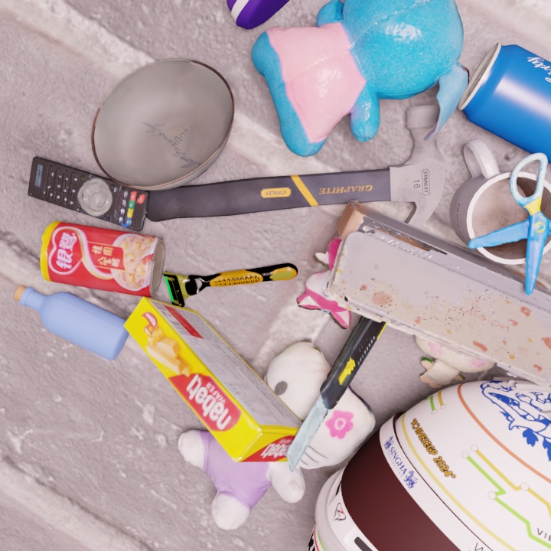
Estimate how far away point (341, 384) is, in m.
0.676
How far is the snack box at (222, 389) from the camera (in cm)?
69.6
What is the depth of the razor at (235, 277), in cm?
76.0
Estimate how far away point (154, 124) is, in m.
0.689
